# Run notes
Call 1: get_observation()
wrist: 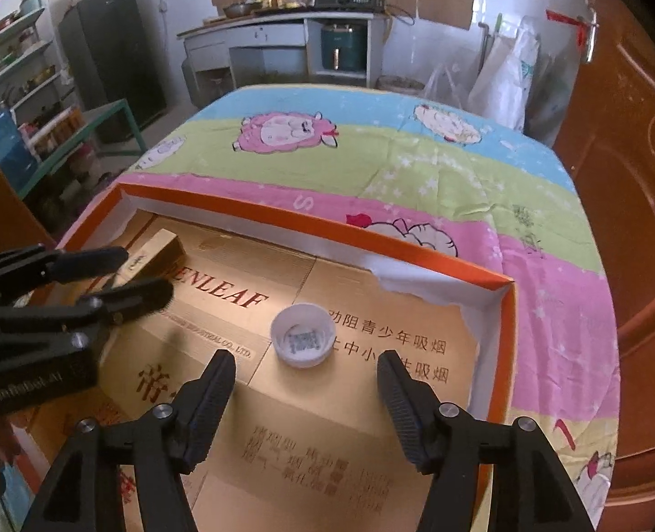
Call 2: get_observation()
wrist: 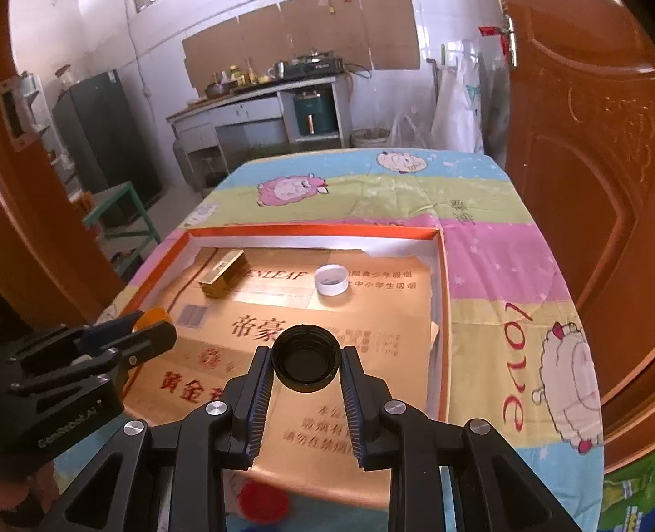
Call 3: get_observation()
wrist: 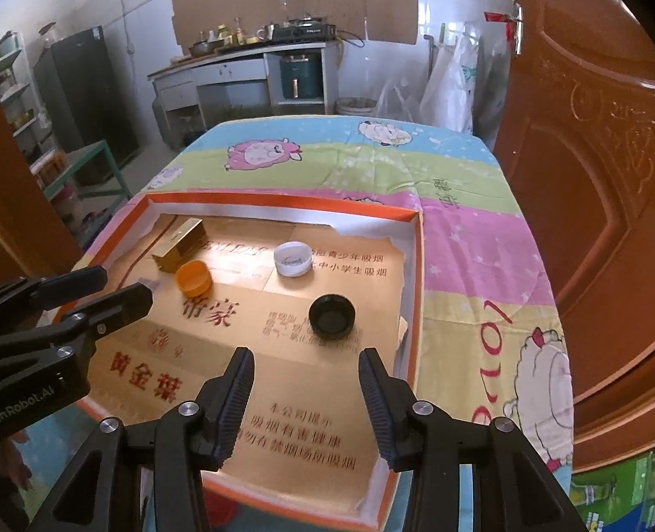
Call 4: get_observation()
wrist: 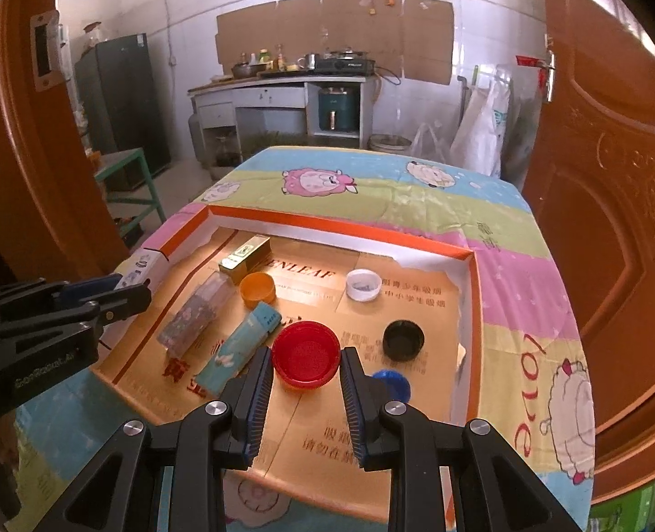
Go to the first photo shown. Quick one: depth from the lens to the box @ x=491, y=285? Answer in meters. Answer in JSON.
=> {"result_m": 0.129}
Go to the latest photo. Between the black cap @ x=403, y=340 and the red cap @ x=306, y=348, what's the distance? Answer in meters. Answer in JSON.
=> {"result_m": 0.094}
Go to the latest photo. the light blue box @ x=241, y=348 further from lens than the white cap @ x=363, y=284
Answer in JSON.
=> {"result": false}
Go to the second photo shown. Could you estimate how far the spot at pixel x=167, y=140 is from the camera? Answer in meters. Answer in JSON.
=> {"result_m": 2.220}
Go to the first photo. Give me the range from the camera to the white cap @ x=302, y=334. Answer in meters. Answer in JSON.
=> {"result_m": 0.133}
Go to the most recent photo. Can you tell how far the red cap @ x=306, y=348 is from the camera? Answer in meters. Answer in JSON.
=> {"result_m": 0.124}
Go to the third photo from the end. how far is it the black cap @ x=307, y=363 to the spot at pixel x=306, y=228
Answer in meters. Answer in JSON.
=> {"result_m": 0.189}
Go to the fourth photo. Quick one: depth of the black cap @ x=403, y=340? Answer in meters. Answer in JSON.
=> {"result_m": 0.190}
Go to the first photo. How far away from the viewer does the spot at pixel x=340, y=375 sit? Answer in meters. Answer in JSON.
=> {"result_m": 0.126}
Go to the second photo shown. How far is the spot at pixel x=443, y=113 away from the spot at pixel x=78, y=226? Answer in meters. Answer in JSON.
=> {"result_m": 1.473}
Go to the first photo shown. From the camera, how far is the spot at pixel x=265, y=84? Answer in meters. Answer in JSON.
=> {"result_m": 1.541}
